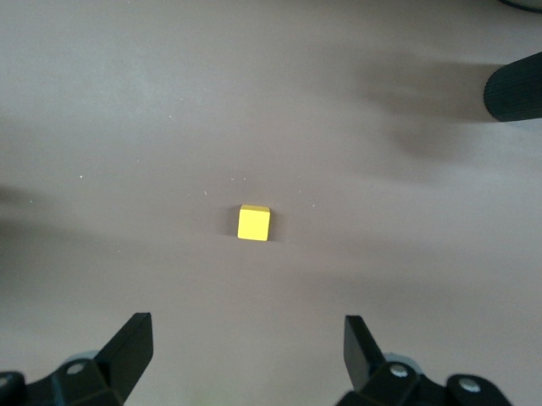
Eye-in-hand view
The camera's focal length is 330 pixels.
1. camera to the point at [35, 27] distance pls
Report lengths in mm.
533mm
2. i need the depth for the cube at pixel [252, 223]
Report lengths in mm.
548mm
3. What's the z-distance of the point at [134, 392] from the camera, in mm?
653mm
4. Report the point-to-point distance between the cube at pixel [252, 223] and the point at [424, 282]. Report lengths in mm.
350mm
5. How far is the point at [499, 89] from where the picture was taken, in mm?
521mm
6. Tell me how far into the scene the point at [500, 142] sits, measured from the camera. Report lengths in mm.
579mm
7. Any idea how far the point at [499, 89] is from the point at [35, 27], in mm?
759mm
